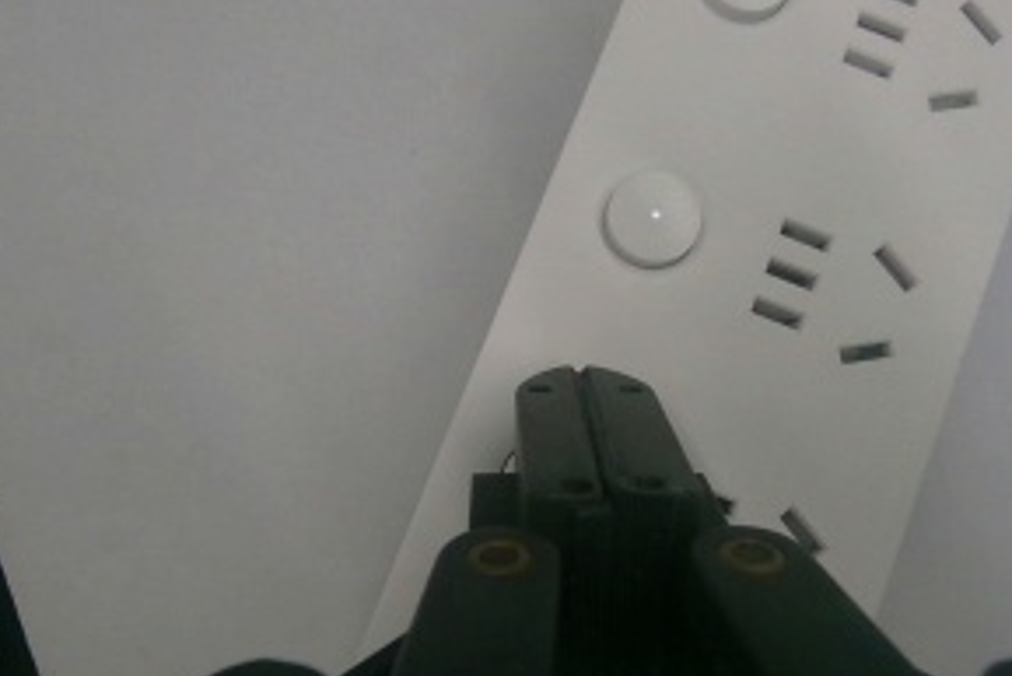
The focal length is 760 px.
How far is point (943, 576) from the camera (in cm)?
14.1
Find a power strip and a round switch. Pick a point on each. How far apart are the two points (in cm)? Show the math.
Power strip: at (758, 253), depth: about 11.3 cm
Round switch: at (649, 218), depth: about 11.2 cm
Offset in the image plane: about 1.7 cm
Depth offset = 11.3 - 11.2 = 0.1 cm
Straight-line distance = sqrt(offset in the image plane^2 + depth offset^2) = sqrt(1.7^2 + 0.1^2) = 1.7 cm
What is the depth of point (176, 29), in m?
0.15
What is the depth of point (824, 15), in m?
0.12
